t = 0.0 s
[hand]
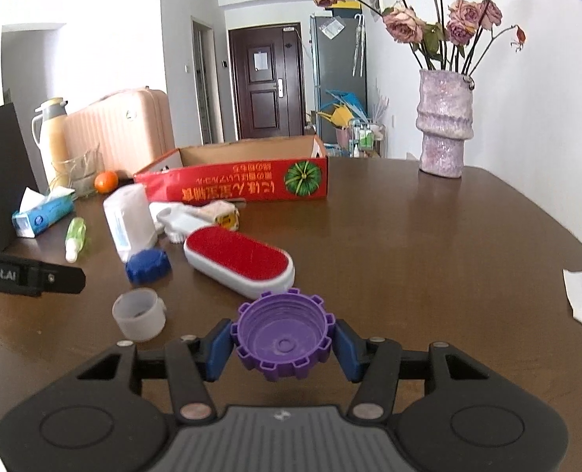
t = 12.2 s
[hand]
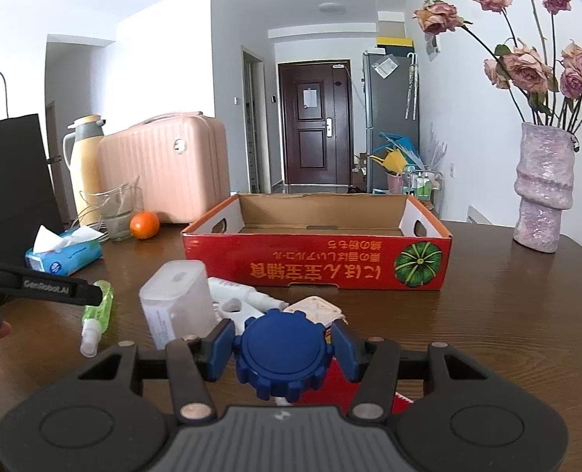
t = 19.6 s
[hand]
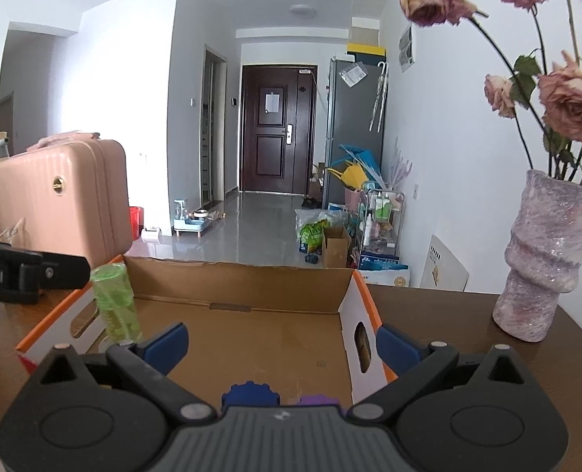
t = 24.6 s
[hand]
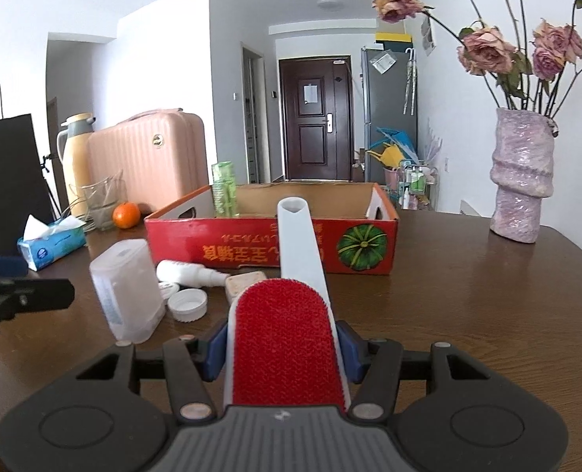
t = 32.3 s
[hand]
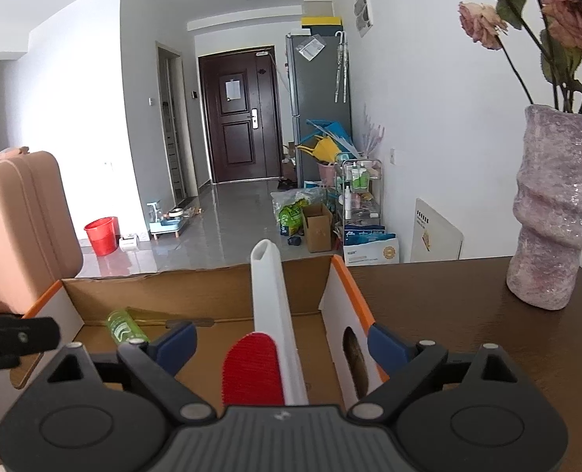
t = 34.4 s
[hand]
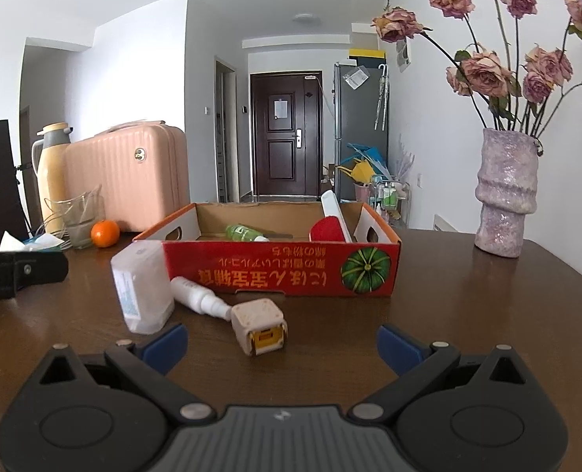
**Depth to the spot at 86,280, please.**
38.2 cm

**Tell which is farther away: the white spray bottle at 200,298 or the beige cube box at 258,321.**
the white spray bottle

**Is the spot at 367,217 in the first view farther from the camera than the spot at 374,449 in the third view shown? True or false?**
true

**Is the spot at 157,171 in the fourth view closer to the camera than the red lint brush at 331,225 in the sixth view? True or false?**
false

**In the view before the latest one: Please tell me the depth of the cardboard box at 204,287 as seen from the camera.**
29.1 cm

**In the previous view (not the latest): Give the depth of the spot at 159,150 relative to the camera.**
291.7 cm

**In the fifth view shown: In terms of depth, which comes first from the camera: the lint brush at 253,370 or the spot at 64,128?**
the lint brush at 253,370

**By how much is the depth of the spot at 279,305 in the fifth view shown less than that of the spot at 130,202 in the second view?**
37.5 cm

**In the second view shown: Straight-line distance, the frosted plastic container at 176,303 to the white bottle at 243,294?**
10.9 cm

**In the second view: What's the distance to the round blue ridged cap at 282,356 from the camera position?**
11.1 cm

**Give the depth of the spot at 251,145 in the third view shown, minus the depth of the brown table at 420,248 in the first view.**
424.1 cm

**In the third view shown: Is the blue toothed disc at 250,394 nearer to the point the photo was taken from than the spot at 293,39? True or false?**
true

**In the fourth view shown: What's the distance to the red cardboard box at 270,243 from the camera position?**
35.2 cm

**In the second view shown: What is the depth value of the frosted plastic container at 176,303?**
19.5 cm

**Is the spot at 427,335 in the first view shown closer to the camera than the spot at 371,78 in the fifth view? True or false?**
true

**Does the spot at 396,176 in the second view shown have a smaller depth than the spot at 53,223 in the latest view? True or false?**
false

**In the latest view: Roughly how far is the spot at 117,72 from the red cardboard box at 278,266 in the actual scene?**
346.7 cm

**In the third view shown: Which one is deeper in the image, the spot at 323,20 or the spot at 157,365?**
the spot at 323,20

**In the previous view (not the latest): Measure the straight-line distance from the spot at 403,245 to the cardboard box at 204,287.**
136.4 cm

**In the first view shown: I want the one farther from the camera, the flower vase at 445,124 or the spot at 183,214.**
the flower vase at 445,124

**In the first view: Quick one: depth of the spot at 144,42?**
223.9 cm

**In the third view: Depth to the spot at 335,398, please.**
25.0 cm

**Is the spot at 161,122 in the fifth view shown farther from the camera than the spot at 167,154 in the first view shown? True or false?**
true

